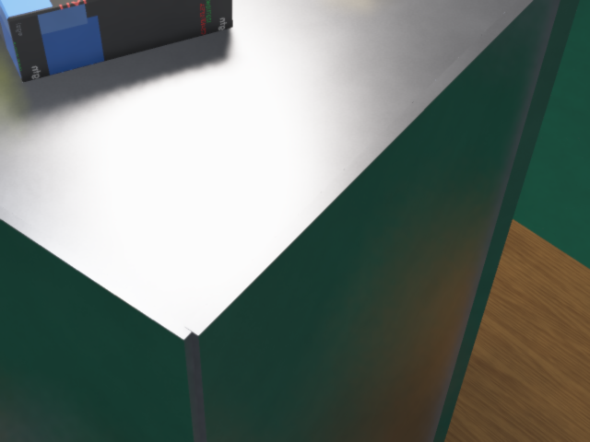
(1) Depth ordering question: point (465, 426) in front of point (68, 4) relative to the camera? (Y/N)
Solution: N
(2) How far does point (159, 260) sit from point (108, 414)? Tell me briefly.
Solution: Going straight from point (108, 414) to point (159, 260) covers 3.7 inches.
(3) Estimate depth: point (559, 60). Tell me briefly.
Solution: Point (559, 60) appears at a camera distance of 18.5 inches.
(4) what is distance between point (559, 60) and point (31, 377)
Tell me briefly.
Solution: The Euclidean distance from point (559, 60) to point (31, 377) measures 11.9 inches.
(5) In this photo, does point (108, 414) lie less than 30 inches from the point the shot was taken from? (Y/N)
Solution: Y
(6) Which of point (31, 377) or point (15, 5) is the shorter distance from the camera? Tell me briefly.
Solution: Between point (31, 377) and point (15, 5), the one closer to the camera is point (15, 5).
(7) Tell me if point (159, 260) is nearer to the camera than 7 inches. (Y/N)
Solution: N
